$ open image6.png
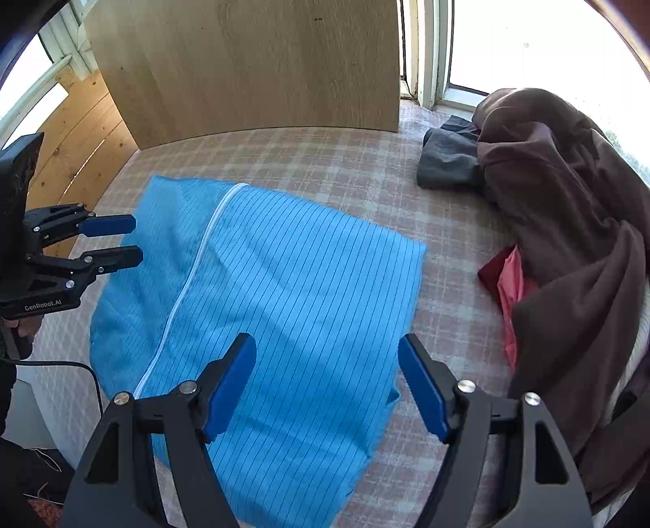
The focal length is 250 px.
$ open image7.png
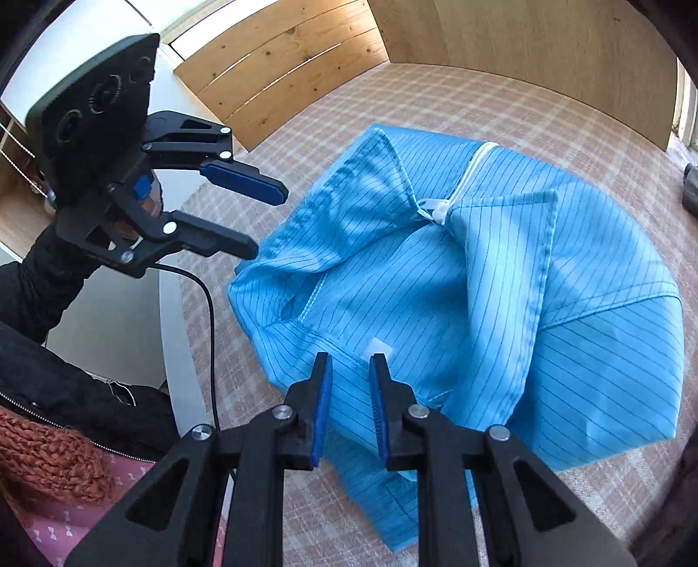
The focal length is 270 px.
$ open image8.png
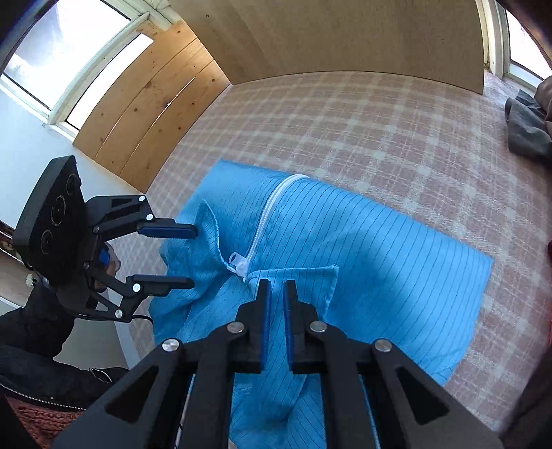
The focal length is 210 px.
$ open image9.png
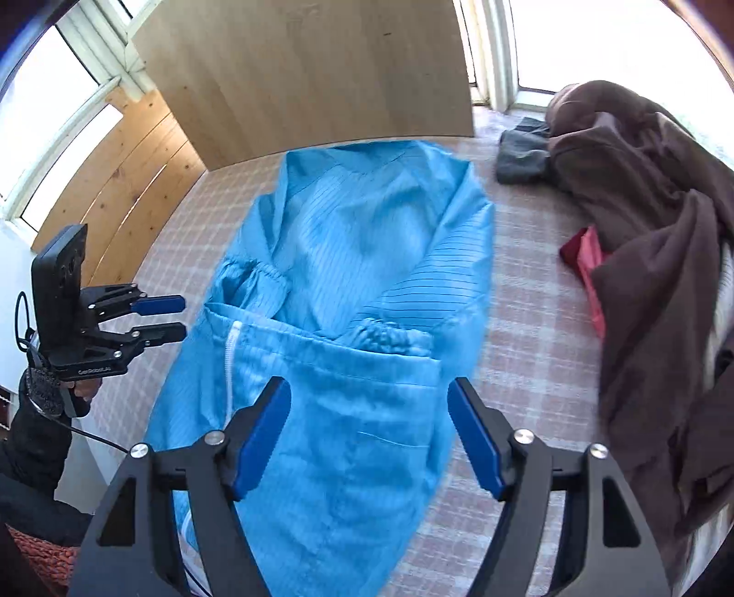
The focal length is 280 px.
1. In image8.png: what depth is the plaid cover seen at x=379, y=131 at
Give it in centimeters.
21.6
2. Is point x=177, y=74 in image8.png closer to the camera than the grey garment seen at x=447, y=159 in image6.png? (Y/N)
N
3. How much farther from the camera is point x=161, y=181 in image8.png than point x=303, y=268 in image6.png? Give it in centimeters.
29.9
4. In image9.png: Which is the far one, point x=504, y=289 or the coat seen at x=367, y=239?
coat seen at x=367, y=239
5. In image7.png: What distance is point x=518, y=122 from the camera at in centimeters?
23.2
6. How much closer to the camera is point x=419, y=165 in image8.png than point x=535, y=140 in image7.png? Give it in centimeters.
3.5
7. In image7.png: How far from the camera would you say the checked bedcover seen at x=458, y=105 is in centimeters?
28.9
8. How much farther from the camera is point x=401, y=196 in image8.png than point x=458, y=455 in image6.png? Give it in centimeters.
13.6
